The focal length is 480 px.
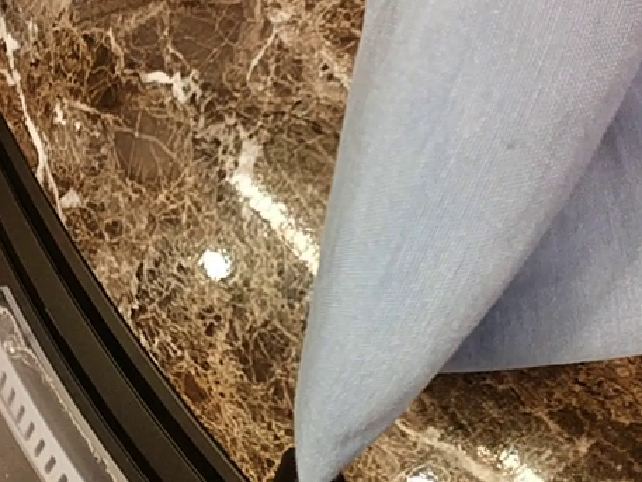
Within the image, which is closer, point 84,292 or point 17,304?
point 84,292

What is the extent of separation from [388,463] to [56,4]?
24.9cm

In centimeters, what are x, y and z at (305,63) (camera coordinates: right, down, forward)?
(-0.5, -5.6, 14.6)

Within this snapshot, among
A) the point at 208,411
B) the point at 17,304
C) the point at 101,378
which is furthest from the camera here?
the point at 17,304

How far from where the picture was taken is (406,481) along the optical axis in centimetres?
13.8

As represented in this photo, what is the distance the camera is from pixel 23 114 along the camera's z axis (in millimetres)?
207

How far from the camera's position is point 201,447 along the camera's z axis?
0.168 metres

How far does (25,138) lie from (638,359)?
0.267 m

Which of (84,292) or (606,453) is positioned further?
(84,292)

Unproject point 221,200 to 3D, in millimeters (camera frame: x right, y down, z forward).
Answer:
(-34, -14, 160)

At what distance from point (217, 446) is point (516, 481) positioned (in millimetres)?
105

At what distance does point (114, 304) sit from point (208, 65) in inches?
3.98

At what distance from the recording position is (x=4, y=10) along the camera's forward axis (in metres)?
0.219

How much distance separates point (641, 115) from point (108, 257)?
0.190m

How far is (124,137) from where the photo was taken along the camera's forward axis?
0.580 feet

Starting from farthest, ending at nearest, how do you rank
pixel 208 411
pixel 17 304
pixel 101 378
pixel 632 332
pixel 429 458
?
pixel 17 304
pixel 101 378
pixel 208 411
pixel 429 458
pixel 632 332

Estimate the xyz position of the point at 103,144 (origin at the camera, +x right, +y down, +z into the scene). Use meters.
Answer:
(-0.090, -0.040, 0.182)

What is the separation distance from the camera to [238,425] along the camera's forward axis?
0.529ft

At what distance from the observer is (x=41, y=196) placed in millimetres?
201

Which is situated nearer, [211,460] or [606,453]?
[606,453]

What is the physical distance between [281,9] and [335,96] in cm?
3.8

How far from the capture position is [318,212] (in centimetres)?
14.6

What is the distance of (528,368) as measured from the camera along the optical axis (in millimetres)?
123
